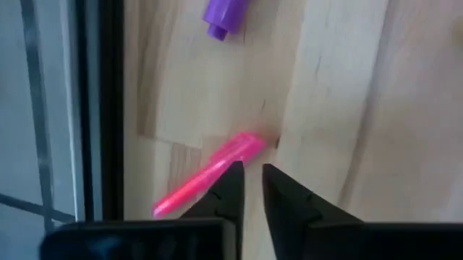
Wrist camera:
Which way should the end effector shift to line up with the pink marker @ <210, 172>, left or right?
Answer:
left
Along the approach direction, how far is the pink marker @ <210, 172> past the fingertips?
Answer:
approx. 2.0 cm
